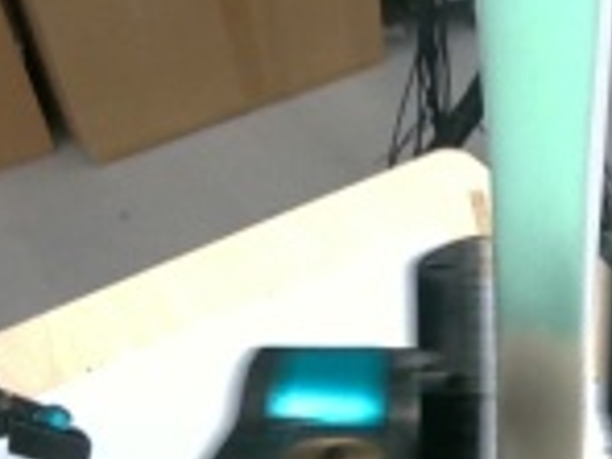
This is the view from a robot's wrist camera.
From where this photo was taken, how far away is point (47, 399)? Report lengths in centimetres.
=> Around 59.1 centimetres.
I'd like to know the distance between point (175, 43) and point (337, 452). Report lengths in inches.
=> Around 77.0 inches.
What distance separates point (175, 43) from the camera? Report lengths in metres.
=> Around 1.965 metres.
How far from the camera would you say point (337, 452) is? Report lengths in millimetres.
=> Around 68 millimetres.
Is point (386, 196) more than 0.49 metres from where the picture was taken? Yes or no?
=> Yes.
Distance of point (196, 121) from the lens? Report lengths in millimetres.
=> Around 2086 millimetres.
